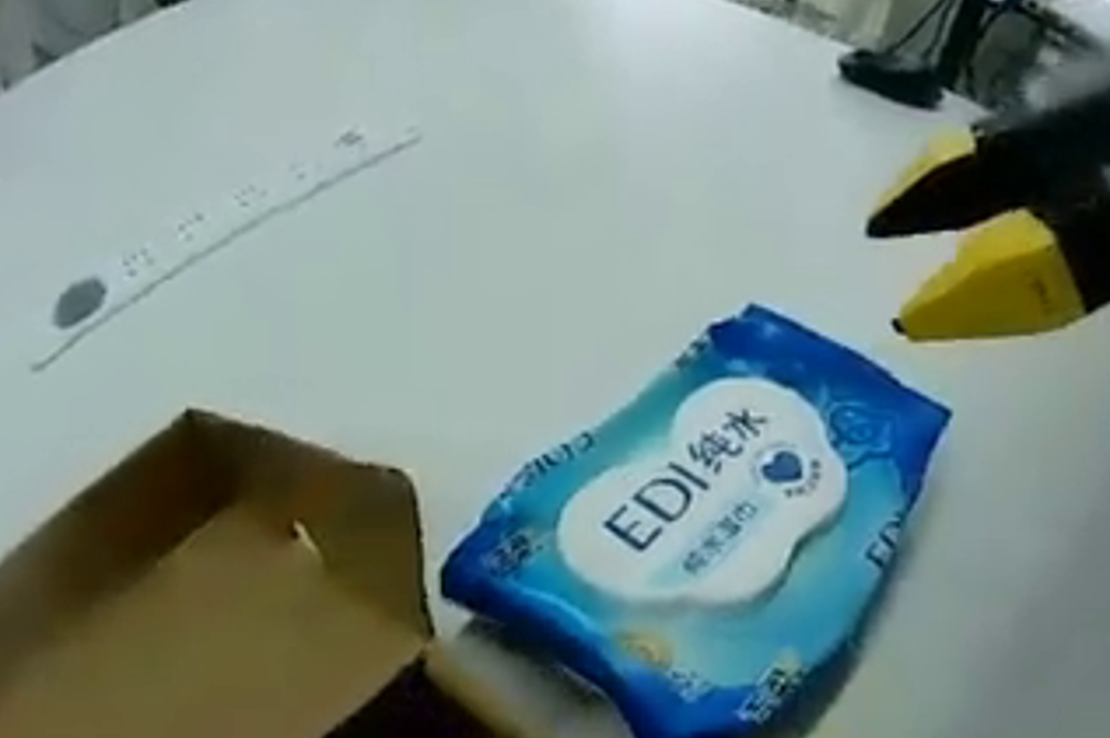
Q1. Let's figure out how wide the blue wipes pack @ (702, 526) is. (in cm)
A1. 11.7 centimeters

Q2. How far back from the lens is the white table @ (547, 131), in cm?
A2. 46.8 centimeters

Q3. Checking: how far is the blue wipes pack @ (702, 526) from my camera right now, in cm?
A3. 23.9 centimeters

